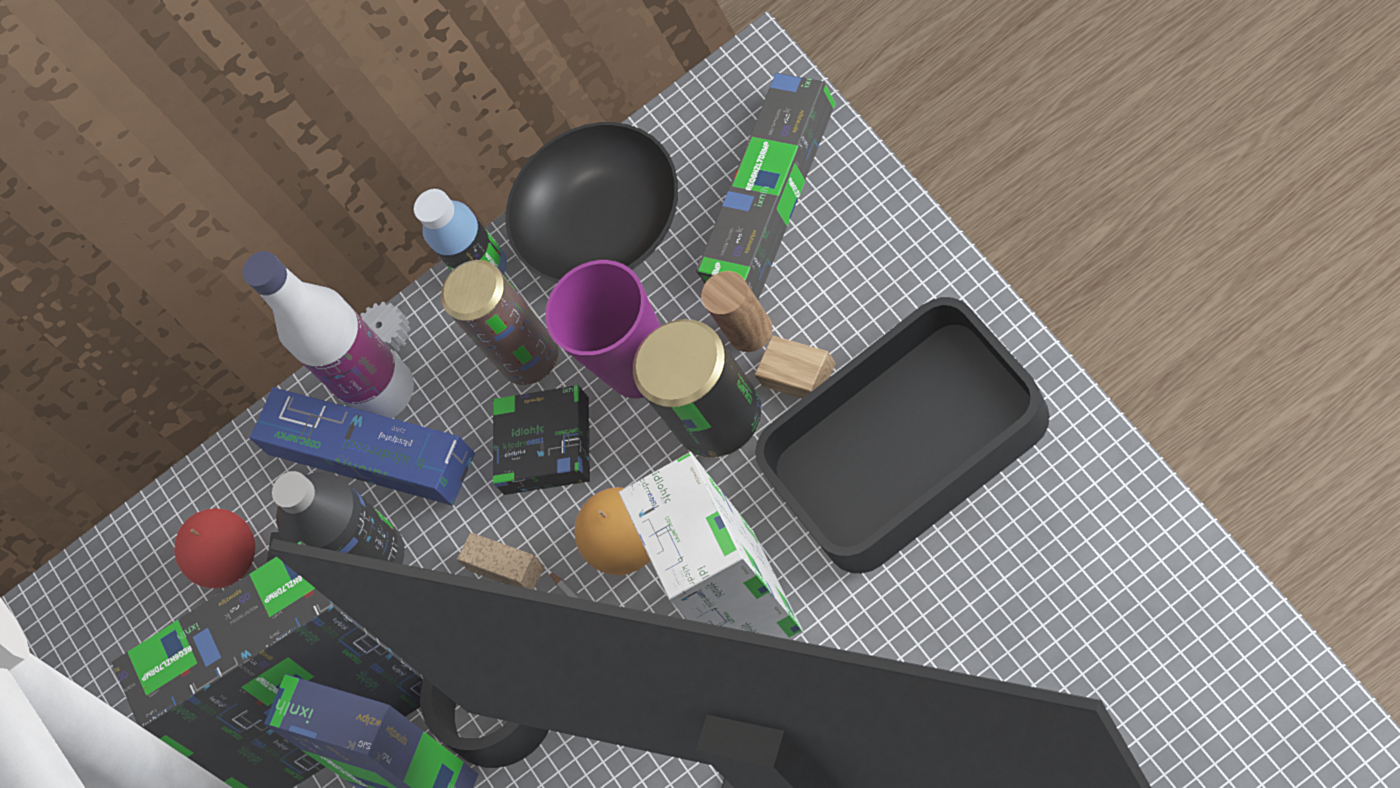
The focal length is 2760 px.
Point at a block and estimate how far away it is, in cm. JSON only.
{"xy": [793, 367], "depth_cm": 218.4}
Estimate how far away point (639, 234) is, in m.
2.306
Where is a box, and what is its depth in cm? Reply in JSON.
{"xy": [363, 739], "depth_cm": 199.4}
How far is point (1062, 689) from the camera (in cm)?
203.2
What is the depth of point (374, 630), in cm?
186.6
